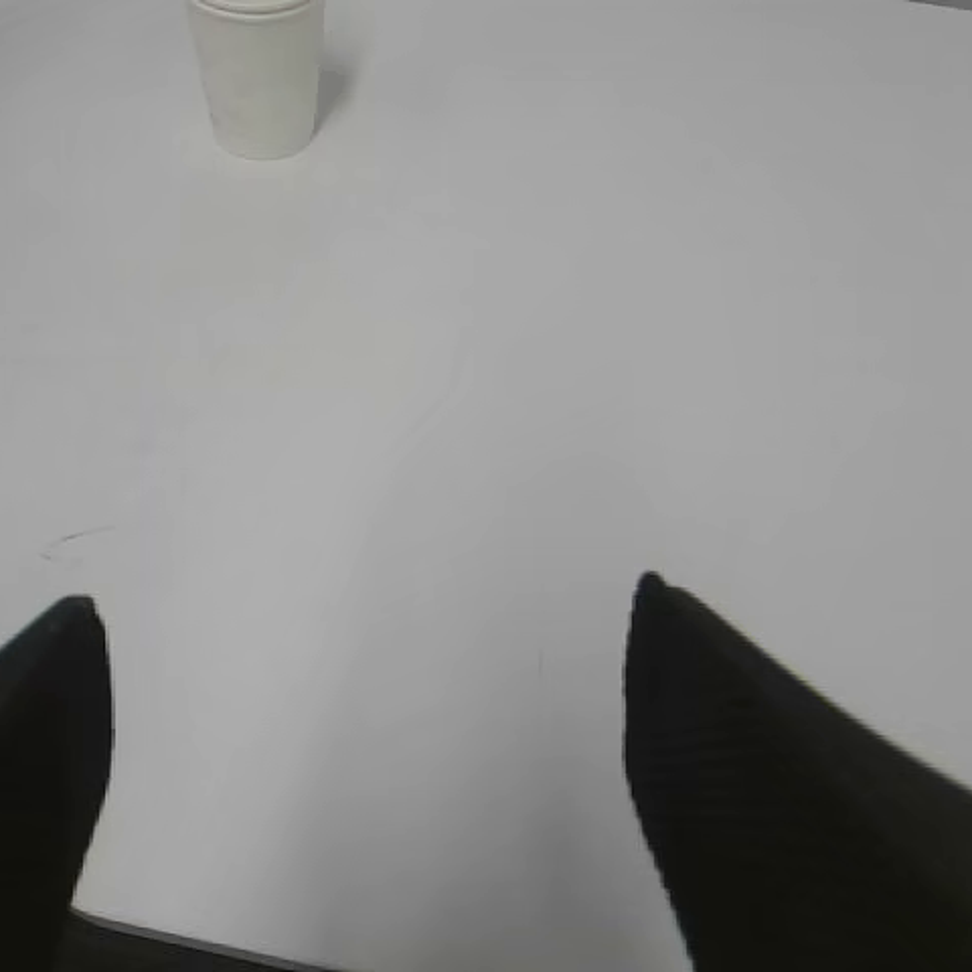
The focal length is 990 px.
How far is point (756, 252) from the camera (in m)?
0.467
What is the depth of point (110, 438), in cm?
39.1
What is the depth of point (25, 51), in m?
0.538
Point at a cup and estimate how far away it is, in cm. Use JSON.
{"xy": [256, 45], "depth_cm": 43.2}
